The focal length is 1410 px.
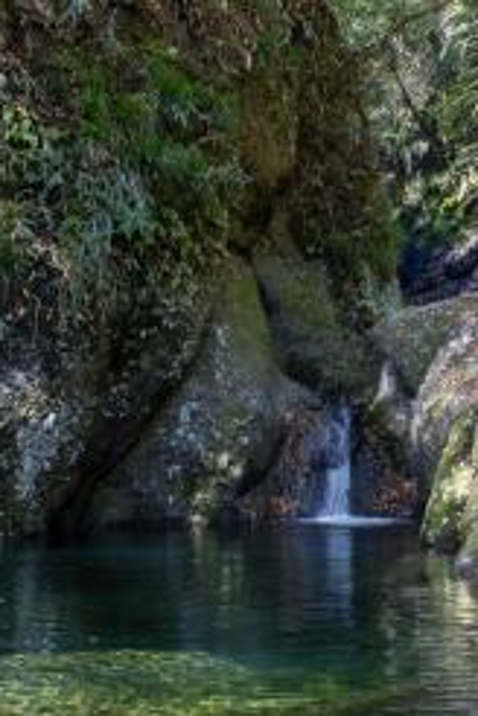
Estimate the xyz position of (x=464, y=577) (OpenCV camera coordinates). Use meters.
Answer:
(1.66, 1.62, 10.26)

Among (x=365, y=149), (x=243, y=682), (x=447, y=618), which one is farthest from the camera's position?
(x=365, y=149)

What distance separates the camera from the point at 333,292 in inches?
707

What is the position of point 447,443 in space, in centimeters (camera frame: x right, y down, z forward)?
(187, 77, 1255)

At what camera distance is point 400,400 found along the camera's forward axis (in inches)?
649

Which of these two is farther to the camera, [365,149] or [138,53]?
[365,149]

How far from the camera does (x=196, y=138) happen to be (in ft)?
49.5

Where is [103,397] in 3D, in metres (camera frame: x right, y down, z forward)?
(-1.34, 0.39, 14.17)

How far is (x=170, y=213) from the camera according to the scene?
1469 centimetres

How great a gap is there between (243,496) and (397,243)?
5.55 metres

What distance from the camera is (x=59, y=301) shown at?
1360 cm

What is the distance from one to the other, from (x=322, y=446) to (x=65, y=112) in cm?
500

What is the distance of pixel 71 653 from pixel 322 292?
10.1 m

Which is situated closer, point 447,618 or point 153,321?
point 447,618

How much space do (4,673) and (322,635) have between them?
1956 mm

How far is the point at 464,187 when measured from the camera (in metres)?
17.8

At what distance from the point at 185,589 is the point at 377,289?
8831 mm

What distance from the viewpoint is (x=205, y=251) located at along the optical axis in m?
15.3

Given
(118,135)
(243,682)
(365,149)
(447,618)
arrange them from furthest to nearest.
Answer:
(365,149), (118,135), (447,618), (243,682)

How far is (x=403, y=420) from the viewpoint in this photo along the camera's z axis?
16239 mm

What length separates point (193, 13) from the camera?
15482mm

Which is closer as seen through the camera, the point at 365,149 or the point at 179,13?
the point at 179,13

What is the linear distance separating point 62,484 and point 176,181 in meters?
3.36
